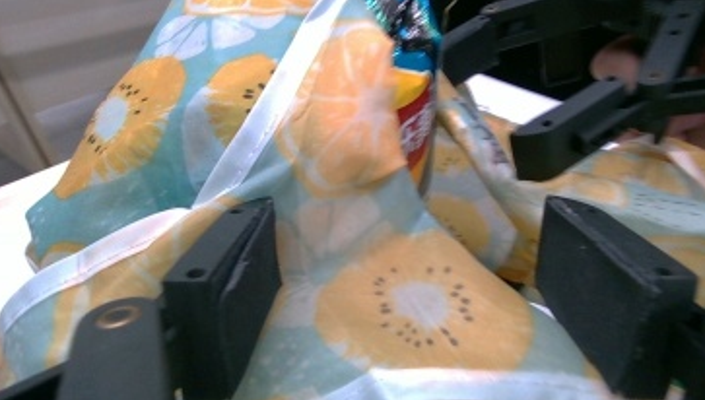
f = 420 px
Prompt: So is the spot at pixel (37, 156) further from the camera than 3 metres, would you say? (Y/N)
Response: N

Prompt: Depth estimate for the spot at pixel (486, 61), please. In meters, please.
Response: 0.20

Prompt: Find the depth of the spot at pixel (14, 142). In meters, please.
Response: 1.33

Prompt: does the spot at pixel (30, 8) sit further than 3 metres away from the lens
(Y/N)
Response: N

Prompt: Taking 0.8 metres as the threshold, is the spot at pixel (28, 117) beyond it from the camera? (Y/N)
Response: Y

Prompt: Relative to the camera, is the spot at pixel (28, 197) farther off than the spot at pixel (570, 230)? (Y/N)
Response: Y

